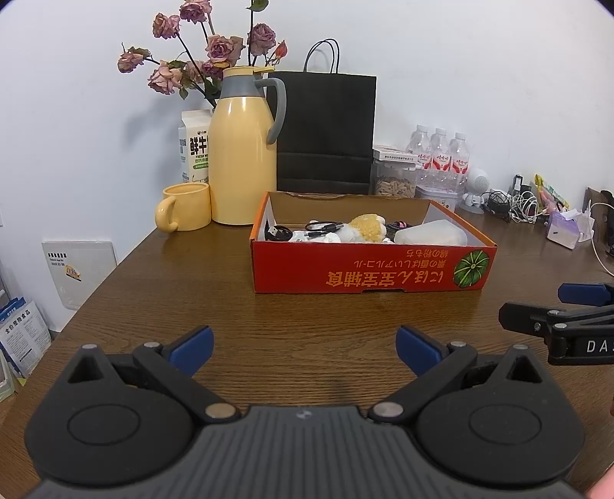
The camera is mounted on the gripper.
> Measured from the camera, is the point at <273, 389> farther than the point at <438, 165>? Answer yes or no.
No
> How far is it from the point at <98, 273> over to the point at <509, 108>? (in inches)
61.1
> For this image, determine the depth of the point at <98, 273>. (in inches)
34.4
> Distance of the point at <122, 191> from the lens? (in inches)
29.9
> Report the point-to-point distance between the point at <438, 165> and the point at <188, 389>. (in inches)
31.7
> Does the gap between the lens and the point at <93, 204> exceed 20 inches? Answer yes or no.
Yes
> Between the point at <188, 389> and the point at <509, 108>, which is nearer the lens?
point at <188, 389>
